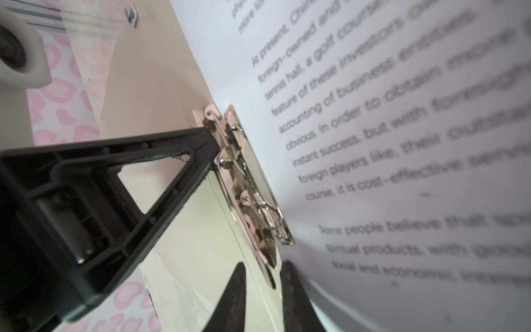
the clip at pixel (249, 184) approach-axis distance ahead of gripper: 1.9 centimetres
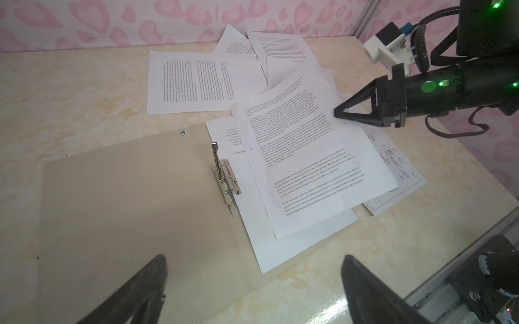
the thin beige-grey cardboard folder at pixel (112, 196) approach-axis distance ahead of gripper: 18.3 centimetres
